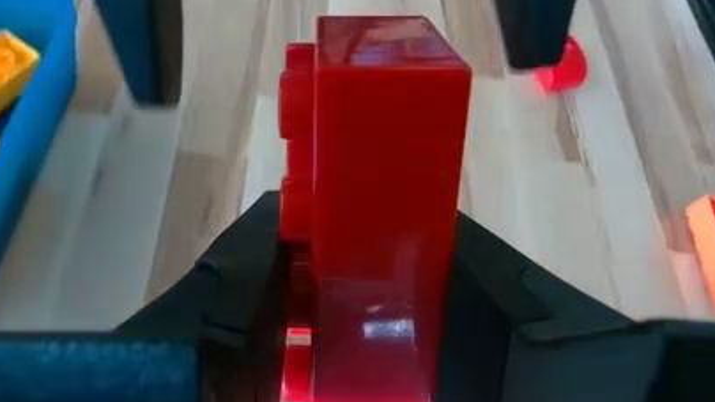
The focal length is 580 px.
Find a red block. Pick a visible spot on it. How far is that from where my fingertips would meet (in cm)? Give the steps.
Where the fingertips would meet: at (351, 222), depth ≈ 11.0 cm
Red block: at (374, 153), depth ≈ 7.4 cm
Forward = object depth - fingertip depth = 7.4 - 11.0 = -3.6 cm
Right of the fingertips ≈ 0.0 cm
Down from the fingertips ≈ -1.5 cm
Total distance = √(forward² + right² + down²) = √((-3.6)² + 0.0² + (-1.5)²) = 3.9 cm
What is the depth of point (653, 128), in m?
0.405
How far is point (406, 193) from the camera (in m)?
0.076
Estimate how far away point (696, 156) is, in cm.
39.5
